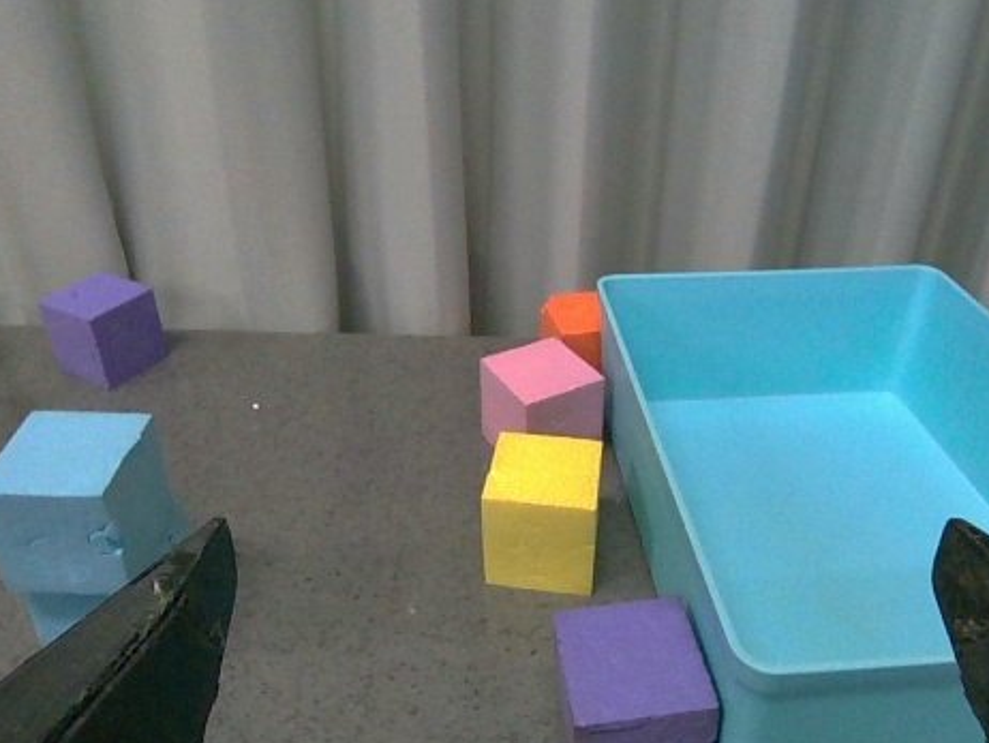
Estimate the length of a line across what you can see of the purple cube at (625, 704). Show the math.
Physical span: about 6.0 cm
Edges: (565, 713), (713, 691)
Span in the image = sqrt((713 - 565)^2 + (713 - 691)^2) = 150 px
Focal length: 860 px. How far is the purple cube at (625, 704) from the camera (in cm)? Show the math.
Distance = focal length * physical span / span in the image = 860 * 6.0 / 150 = 34.4 cm
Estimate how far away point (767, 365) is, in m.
0.619
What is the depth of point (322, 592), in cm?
47.0
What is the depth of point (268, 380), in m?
0.660
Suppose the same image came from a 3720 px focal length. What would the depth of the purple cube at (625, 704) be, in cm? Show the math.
Distance = focal length * physical span / span in the image = 3720 * 6.0 / 150 = 148.8 cm
